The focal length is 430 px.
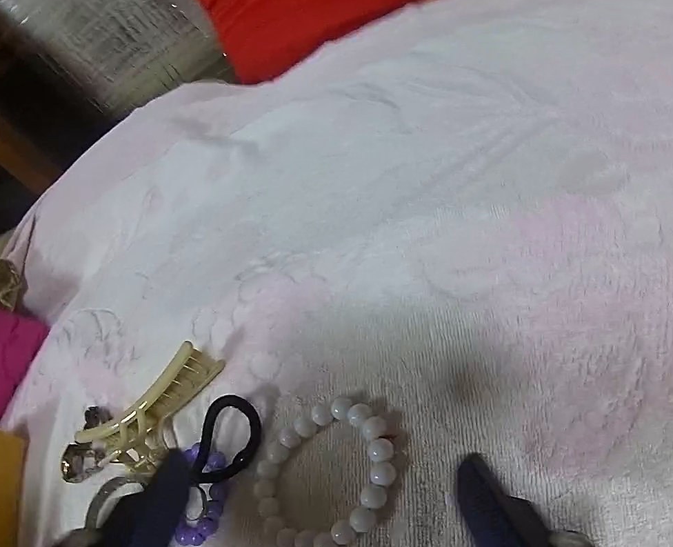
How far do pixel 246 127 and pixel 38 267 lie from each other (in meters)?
0.40

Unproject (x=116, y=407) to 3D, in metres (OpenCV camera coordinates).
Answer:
(-0.161, 0.093, 0.269)

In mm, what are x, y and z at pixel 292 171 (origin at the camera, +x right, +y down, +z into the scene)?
(-33, -79, 320)

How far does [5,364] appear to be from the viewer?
0.43 meters

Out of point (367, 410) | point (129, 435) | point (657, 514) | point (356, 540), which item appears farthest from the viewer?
point (129, 435)

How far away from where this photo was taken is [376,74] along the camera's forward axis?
36.0cm

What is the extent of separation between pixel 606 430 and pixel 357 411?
0.10 metres

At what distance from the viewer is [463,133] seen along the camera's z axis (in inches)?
9.57

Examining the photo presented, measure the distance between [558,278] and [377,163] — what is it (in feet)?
0.47

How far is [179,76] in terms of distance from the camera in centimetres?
85.7

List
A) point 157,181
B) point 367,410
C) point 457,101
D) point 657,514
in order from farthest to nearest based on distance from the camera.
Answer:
point 157,181 → point 457,101 → point 367,410 → point 657,514

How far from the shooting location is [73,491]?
24.0 centimetres

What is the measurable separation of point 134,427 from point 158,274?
16.3 centimetres

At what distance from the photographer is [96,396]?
0.949ft

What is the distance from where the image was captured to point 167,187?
1.472ft

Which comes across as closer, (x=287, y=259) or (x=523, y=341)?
(x=523, y=341)

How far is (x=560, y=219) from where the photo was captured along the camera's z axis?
0.17 m

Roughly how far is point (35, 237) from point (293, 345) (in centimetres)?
56.3

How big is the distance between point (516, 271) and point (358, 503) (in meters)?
0.12

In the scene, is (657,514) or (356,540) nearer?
(657,514)

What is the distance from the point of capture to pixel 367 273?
21.0cm

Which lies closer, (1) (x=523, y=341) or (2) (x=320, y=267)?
(1) (x=523, y=341)

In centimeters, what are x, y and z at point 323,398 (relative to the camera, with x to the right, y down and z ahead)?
(-0.6, 5.6, 18.4)
